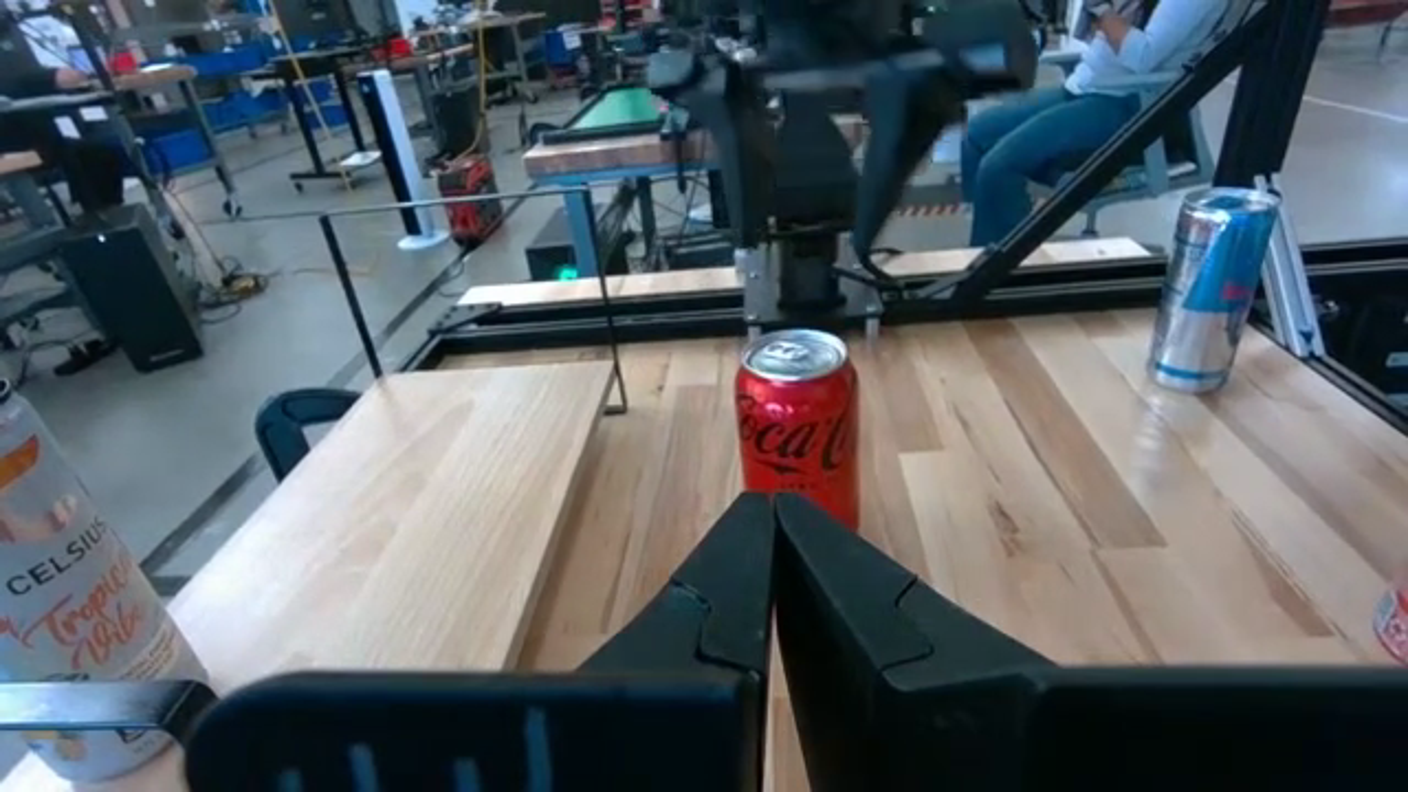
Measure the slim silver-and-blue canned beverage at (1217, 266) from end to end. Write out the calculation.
Actual span ≈ 13.8 cm
Opposite edges: (1191, 390), (1234, 190)
Span in pixels = √((1234 - 1191)² + (390 - 190)²) = 205 px
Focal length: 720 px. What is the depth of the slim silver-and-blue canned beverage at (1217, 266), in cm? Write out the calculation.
Distance from the camera = focal length · actual span / span in pixels = 720 · 13.8 / 205 = 48.5 cm
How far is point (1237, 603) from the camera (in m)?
0.353
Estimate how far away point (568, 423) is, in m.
0.489
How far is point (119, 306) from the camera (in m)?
3.059
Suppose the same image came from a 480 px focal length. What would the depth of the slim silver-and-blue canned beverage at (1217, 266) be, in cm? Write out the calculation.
Distance from the camera = focal length · actual span / span in pixels = 480 · 13.8 / 205 = 32.3 cm
